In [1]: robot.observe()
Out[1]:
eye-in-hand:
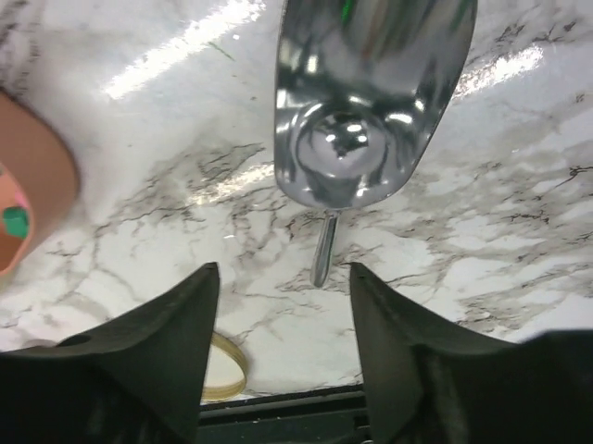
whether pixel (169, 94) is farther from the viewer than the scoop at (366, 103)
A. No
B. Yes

B.

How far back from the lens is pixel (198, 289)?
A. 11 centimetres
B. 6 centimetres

A.

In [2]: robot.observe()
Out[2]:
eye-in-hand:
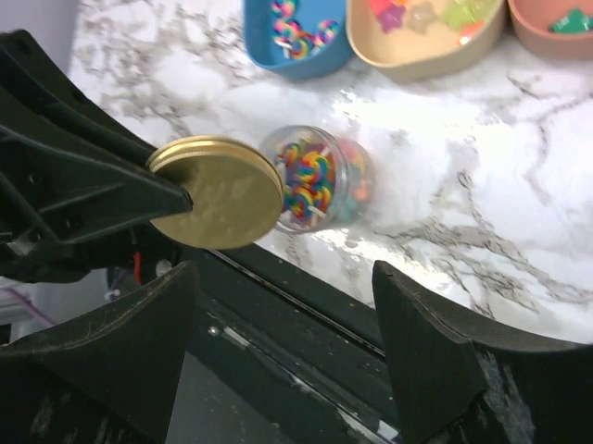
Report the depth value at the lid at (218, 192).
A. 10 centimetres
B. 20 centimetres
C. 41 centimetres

B.

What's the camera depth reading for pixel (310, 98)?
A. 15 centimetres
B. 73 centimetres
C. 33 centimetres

C.

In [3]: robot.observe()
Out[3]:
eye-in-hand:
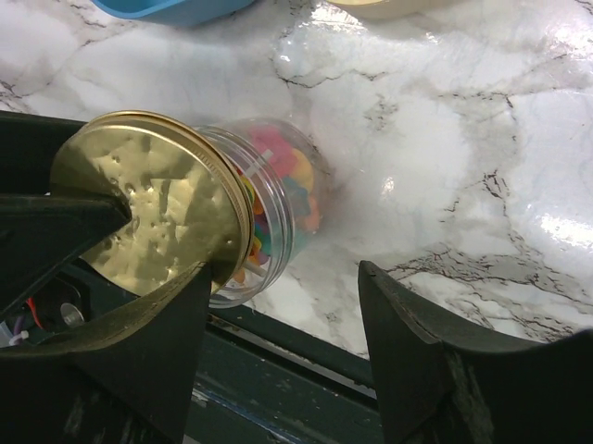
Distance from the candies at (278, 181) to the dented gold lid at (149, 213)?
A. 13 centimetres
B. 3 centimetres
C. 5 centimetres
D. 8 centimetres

C.

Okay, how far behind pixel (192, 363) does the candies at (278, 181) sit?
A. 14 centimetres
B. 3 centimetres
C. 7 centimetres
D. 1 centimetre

B.

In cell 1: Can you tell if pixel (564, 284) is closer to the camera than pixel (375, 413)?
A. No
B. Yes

A.

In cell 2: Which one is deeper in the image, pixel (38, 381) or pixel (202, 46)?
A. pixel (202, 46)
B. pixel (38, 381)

A.

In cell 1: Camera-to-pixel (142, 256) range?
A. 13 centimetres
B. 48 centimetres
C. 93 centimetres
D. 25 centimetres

D.

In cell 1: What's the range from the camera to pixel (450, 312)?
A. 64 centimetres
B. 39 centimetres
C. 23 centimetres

C.

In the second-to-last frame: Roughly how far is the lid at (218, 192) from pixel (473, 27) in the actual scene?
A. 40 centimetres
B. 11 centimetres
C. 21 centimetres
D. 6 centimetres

C.

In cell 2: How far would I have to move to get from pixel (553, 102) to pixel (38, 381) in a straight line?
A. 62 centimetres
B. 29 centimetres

B.

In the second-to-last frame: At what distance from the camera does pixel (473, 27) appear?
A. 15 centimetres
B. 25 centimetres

B.

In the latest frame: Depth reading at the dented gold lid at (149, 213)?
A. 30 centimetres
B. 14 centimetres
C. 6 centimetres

B.

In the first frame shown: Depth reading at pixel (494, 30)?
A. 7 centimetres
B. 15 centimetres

B.

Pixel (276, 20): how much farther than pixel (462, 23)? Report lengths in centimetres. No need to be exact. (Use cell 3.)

3 centimetres

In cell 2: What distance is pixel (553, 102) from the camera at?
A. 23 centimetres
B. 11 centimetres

A.

